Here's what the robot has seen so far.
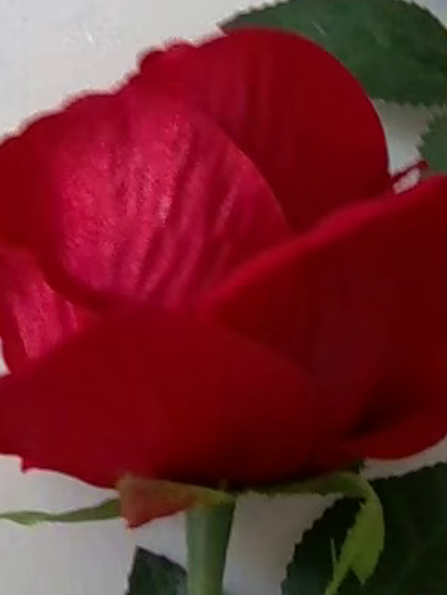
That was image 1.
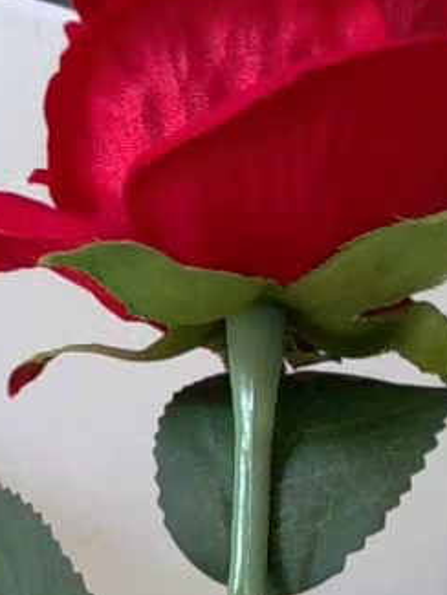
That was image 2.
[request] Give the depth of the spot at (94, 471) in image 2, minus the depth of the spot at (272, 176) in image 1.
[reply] 0.361 m
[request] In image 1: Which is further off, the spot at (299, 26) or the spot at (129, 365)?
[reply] the spot at (299, 26)
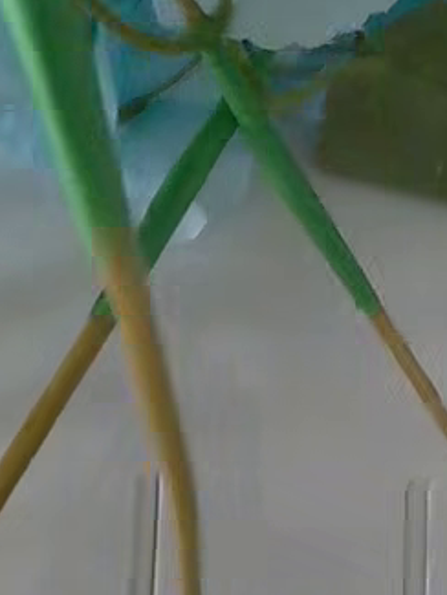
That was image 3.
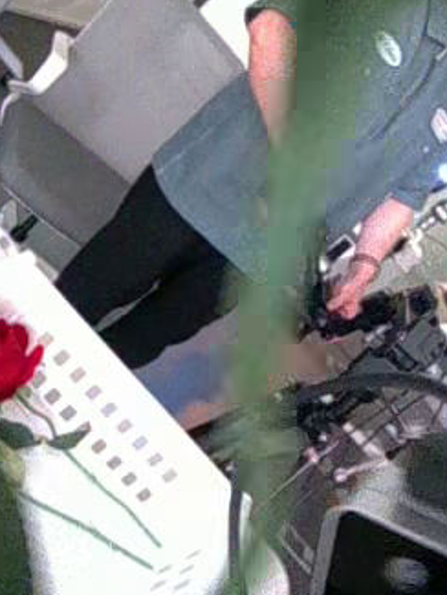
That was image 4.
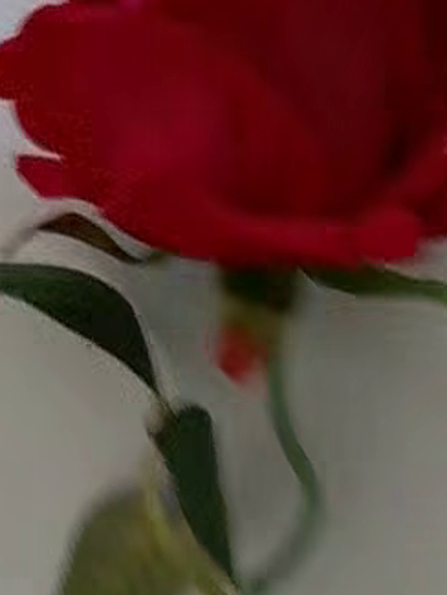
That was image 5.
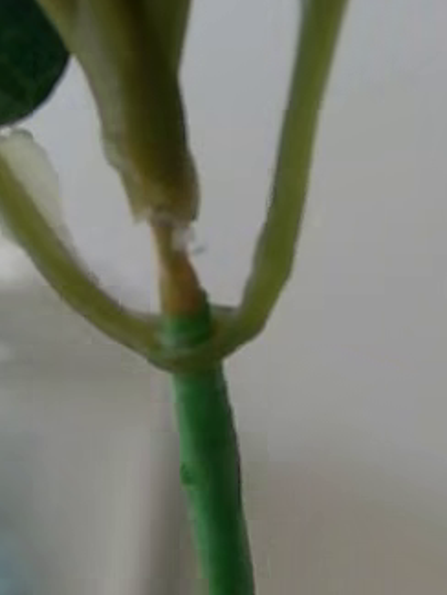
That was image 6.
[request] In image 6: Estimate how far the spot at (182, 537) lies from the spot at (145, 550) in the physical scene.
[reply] 0.018 m
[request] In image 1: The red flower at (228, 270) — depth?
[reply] 0.089 m
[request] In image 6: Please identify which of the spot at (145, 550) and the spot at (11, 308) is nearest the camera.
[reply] the spot at (11, 308)
